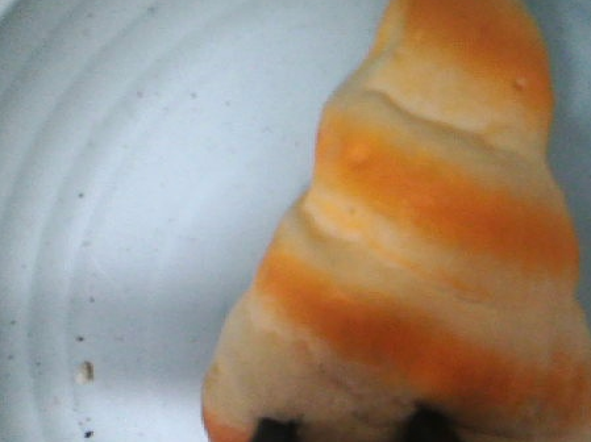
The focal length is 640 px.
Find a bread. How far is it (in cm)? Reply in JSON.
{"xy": [416, 282], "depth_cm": 10.6}
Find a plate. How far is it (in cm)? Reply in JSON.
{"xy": [120, 133], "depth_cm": 13.2}
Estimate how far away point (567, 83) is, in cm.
14.0
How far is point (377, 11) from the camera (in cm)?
13.2
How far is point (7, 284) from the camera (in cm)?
13.4
